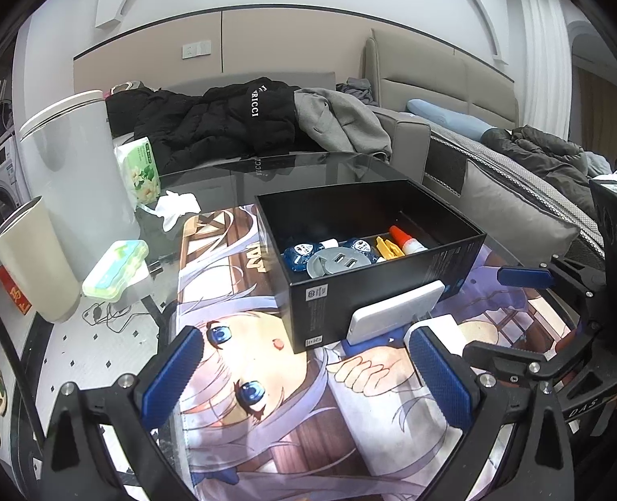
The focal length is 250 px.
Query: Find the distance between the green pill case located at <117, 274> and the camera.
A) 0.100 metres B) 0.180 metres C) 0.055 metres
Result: B)
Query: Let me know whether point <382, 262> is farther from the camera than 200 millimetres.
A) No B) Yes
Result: A)
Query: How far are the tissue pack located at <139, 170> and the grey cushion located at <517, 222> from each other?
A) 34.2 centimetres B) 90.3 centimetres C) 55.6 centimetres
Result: B)
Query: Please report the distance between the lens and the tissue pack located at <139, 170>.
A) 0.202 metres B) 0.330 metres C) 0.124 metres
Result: B)
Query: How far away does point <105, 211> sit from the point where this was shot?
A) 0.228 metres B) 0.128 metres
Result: A)
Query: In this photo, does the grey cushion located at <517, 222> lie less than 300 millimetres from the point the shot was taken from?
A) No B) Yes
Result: A)
